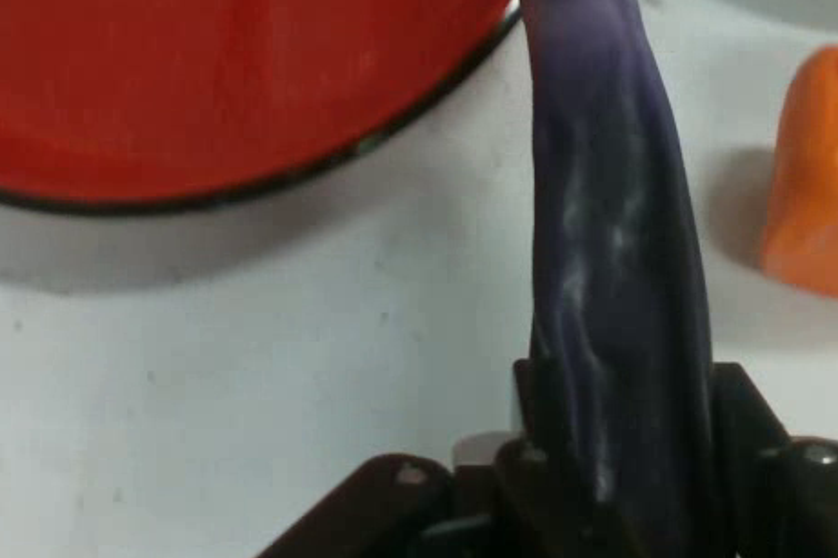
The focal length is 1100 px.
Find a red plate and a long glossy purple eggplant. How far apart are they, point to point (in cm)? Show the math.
Red plate: pixel (199, 11), depth ≈ 33.2 cm
Long glossy purple eggplant: pixel (618, 289), depth ≈ 16.8 cm
Difference across the image ≈ 12.5 cm
Depth difference = 33.2 - 16.8 = 16.4 cm
Distance = sqrt(difference across the image^2 + depth difference^2) = sqrt(12.5^2 + 16.4^2) = 20.6 cm
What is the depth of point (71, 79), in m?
0.325
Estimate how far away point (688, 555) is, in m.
0.153
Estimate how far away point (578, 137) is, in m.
0.178
